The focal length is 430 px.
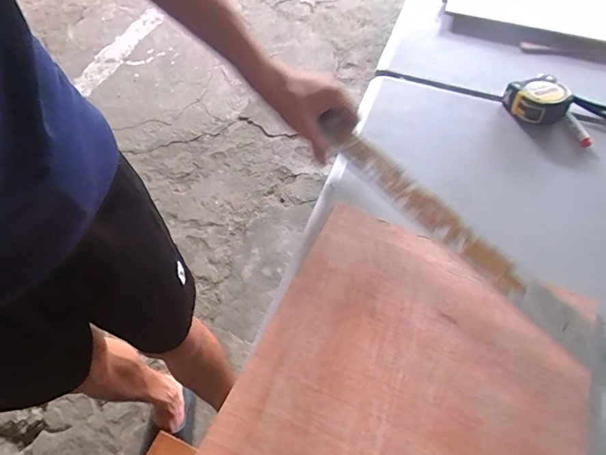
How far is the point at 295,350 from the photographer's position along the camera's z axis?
392 millimetres

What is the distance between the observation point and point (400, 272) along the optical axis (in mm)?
445

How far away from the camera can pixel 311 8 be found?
2.25 metres

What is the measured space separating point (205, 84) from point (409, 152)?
1432 millimetres

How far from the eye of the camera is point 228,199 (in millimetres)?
1476

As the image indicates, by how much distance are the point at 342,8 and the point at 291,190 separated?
1.35m

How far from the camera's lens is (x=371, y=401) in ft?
1.20

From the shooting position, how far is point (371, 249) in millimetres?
458

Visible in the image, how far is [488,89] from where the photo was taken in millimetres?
631

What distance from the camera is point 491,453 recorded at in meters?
0.34

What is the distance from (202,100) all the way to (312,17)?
0.82 m

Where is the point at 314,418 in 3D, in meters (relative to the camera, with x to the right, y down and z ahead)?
(0.010, 0.158, 0.358)

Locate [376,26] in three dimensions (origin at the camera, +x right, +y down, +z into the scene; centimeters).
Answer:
(37.1, -101.7, 218.8)

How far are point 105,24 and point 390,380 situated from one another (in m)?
2.28

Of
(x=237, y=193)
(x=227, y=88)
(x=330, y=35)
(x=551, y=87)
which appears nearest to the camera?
(x=551, y=87)

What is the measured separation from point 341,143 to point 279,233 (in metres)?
0.93

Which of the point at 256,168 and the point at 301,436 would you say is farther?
the point at 256,168

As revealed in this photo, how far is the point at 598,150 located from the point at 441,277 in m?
0.31

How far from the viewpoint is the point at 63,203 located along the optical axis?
38.5 centimetres

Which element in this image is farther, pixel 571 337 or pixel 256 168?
pixel 256 168

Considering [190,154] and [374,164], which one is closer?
[374,164]

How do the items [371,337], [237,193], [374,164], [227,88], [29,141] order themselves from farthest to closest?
1. [227,88]
2. [237,193]
3. [374,164]
4. [371,337]
5. [29,141]

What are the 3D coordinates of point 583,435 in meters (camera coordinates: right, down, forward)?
(0.229, 0.170, 0.354)
